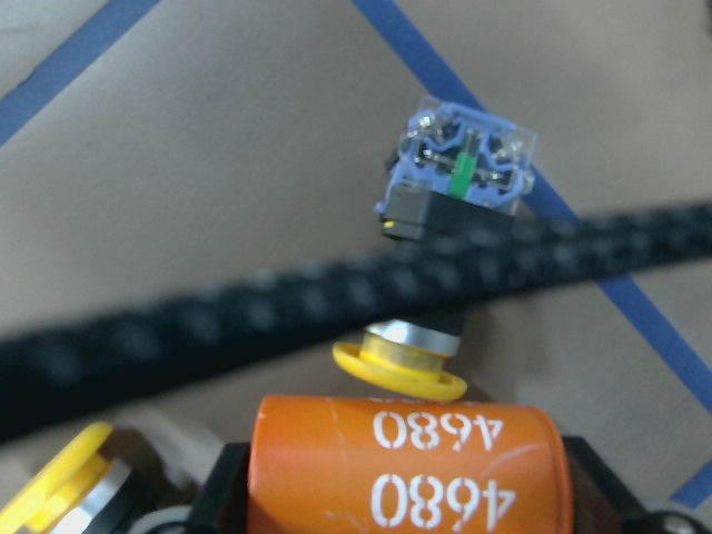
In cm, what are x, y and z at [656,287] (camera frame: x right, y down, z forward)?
(10.0, 0.6, 17.2)

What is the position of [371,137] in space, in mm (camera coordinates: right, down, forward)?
(4, -42, 163)

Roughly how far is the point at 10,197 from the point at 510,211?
14.8 centimetres

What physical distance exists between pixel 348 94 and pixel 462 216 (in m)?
0.056

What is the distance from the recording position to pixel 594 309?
0.171m

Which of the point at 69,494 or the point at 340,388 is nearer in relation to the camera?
the point at 69,494

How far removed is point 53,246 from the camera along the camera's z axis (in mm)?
158

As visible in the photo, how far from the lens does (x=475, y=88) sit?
0.164 metres

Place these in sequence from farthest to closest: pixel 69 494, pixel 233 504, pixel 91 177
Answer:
1. pixel 91 177
2. pixel 69 494
3. pixel 233 504

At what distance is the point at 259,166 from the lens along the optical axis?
161mm

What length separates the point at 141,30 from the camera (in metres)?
0.156

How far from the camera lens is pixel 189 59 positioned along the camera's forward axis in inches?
6.19

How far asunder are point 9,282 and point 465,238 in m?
0.138

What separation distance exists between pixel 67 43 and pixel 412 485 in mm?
158

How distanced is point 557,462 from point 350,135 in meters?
0.109

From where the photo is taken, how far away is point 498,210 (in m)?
0.139

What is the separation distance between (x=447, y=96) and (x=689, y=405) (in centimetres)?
13.3

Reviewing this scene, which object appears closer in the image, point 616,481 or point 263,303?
point 616,481

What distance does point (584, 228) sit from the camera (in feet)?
0.555

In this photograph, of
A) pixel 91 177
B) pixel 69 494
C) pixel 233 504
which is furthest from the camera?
pixel 91 177

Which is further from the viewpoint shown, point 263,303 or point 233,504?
point 263,303

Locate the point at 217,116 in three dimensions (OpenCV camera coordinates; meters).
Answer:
(-0.044, -0.047, 0.159)

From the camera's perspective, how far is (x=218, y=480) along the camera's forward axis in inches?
4.62
